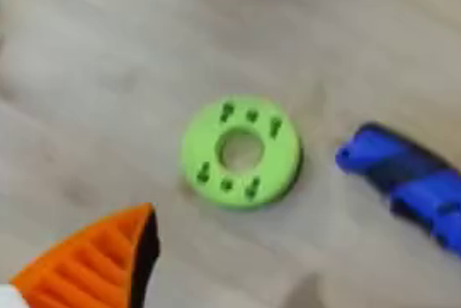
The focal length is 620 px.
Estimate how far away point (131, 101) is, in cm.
49.9
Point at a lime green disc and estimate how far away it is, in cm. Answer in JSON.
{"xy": [245, 189], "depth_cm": 46.0}
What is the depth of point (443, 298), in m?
0.461
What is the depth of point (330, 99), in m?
0.493
